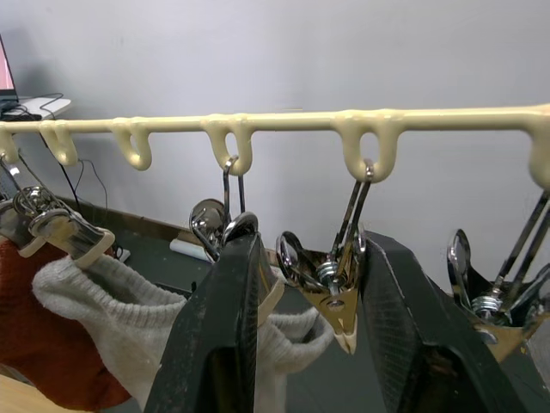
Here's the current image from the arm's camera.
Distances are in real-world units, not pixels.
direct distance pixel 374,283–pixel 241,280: 3.5 centimeters.
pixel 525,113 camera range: 7.4 centimeters.
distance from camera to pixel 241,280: 7.3 centimeters.
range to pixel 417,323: 6.2 centimeters.
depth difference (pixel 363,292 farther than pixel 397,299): 2.6 centimeters.
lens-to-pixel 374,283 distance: 8.5 centimeters.
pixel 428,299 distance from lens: 6.7 centimeters.
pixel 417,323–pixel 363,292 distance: 3.4 centimeters.
